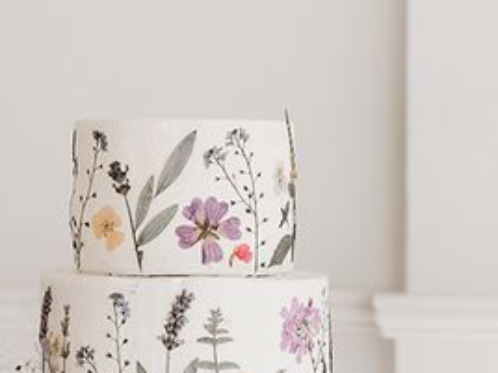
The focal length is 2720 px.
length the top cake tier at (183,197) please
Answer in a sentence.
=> At full length, the top cake tier at (183,197) measures close to 0.16 metres.
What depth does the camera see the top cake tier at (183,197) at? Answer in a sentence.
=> The top cake tier at (183,197) has a depth from the camera of 1.89 metres.
